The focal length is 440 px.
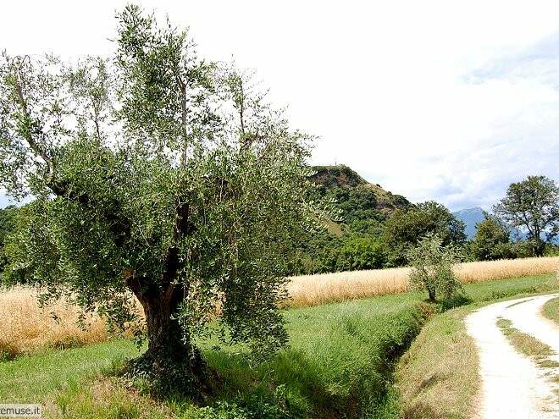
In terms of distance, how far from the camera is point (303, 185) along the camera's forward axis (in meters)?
11.6

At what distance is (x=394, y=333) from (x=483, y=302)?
20761mm

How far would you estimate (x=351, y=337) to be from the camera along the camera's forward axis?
21.1 metres

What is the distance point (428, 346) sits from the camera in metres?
24.2

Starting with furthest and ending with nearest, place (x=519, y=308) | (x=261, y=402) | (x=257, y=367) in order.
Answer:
(x=519, y=308) → (x=257, y=367) → (x=261, y=402)

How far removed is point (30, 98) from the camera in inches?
420

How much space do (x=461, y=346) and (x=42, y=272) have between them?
19.3m

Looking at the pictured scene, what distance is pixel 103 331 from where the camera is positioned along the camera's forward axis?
2199 cm

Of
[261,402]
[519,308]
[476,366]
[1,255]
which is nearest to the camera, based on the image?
[261,402]

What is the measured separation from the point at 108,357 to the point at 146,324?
2670mm

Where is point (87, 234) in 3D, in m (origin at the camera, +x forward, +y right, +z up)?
(10.27, -4.52, -0.58)

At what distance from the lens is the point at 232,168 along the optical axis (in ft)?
35.3

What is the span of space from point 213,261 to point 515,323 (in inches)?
974

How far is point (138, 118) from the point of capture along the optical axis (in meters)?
11.5

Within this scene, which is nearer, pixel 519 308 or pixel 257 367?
pixel 257 367

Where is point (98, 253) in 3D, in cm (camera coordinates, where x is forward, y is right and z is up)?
(1031, -428, -104)

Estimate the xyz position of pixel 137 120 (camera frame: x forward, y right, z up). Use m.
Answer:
(11.51, -3.74, 2.35)

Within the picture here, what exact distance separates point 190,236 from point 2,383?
26.0ft

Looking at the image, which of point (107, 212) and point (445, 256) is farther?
point (445, 256)

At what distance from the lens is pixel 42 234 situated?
11.2m

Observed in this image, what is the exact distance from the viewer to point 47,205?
32.7 feet

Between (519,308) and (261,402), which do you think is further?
(519,308)

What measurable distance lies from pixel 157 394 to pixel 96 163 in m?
5.99
